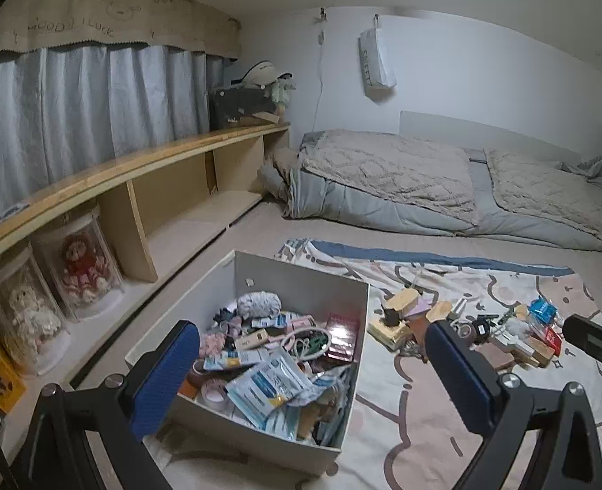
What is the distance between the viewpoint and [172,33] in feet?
2.365

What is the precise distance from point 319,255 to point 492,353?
0.462m

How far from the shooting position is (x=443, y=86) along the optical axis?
39.93 inches

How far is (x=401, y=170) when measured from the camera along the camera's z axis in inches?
37.63

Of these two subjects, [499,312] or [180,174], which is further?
[180,174]

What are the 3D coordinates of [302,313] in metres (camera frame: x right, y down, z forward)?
(0.003, 0.134, 0.520)

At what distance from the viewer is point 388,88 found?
1.043 meters

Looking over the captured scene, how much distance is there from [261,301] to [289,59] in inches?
48.87

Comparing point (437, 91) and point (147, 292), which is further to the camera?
point (437, 91)

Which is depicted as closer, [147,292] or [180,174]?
[147,292]

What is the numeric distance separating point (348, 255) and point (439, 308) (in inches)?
11.43

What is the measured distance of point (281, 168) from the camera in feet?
3.363

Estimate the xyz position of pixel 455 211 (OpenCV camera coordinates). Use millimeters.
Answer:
(558, -123, 870)

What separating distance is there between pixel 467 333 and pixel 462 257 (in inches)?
13.65

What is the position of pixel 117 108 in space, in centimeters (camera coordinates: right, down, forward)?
(-60.0, -44.0, 65.2)

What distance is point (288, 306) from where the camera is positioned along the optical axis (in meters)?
0.524

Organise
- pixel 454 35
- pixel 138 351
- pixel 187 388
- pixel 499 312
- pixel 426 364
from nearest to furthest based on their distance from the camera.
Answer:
pixel 138 351
pixel 187 388
pixel 426 364
pixel 499 312
pixel 454 35

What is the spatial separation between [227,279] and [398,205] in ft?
2.193

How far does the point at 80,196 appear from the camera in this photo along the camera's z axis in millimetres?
349

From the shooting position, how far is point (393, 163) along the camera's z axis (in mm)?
974

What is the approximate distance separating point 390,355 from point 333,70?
125.7 centimetres

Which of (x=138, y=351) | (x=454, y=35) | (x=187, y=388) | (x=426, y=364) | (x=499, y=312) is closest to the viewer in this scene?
(x=138, y=351)

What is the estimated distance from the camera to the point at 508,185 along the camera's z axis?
2.798ft
